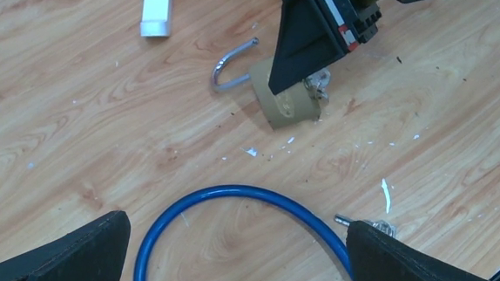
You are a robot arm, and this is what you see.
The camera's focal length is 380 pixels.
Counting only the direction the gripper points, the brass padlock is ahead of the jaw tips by 202 mm.
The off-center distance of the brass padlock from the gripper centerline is 48 mm right.
